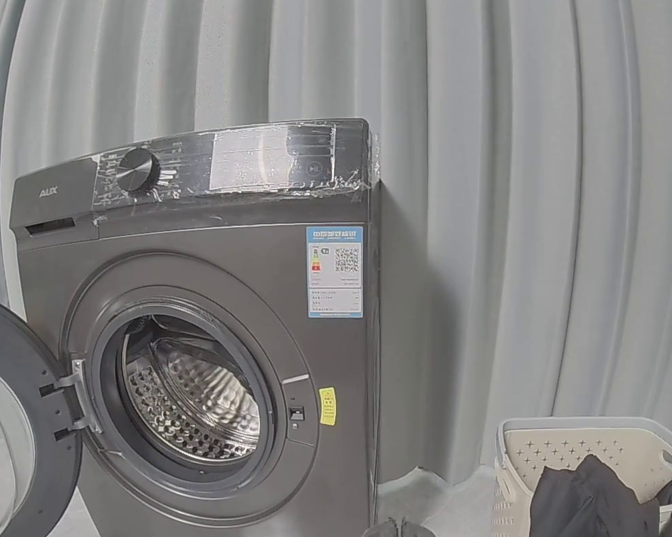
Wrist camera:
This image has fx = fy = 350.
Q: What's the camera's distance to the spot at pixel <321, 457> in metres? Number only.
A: 0.460
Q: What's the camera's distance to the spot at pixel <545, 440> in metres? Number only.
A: 0.588
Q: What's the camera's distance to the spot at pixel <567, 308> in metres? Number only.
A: 0.779
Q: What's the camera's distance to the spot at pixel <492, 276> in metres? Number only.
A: 0.836
